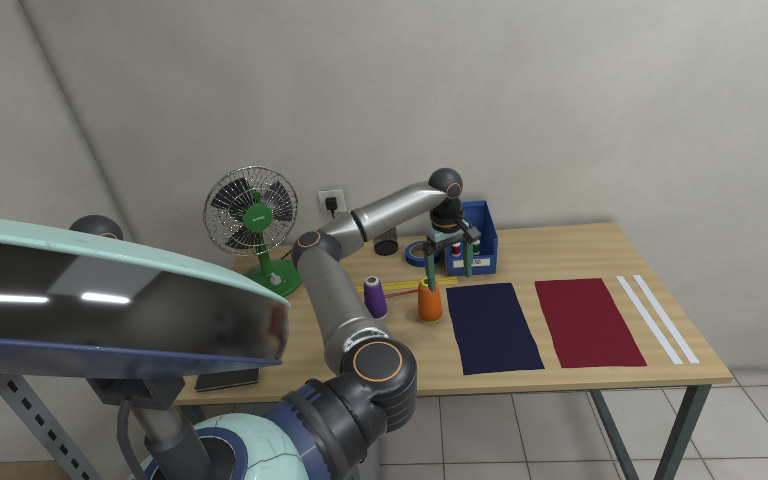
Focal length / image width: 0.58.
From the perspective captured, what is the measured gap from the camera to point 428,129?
4.558 feet

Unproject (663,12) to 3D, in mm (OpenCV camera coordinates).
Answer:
(731, -595, 1196)

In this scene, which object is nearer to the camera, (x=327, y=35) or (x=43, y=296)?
(x=43, y=296)

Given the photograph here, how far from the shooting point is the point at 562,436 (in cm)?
172.8

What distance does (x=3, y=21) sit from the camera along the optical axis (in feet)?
3.91

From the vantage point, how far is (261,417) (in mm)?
505

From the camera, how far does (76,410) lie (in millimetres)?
1339

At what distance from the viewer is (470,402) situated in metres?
1.90

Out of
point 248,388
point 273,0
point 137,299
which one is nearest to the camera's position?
point 137,299

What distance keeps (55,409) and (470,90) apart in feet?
4.83

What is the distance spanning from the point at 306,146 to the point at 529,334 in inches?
33.74

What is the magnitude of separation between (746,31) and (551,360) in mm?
1023

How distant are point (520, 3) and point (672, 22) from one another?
40.7cm

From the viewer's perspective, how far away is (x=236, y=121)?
4.592 feet

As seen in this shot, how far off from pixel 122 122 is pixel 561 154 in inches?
53.70

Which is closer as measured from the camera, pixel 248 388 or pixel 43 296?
pixel 43 296

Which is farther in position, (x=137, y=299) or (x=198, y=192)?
(x=198, y=192)

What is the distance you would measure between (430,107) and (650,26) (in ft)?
2.01

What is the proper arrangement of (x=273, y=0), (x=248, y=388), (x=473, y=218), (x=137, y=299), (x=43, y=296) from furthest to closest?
(x=473, y=218) → (x=273, y=0) → (x=248, y=388) → (x=137, y=299) → (x=43, y=296)

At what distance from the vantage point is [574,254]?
1.39 m

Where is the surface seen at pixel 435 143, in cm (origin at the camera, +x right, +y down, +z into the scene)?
(15.9, -29.8, 141.2)

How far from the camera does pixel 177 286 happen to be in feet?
0.70

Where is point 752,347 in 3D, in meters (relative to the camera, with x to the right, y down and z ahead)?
(1.465, 0.427, 1.816)
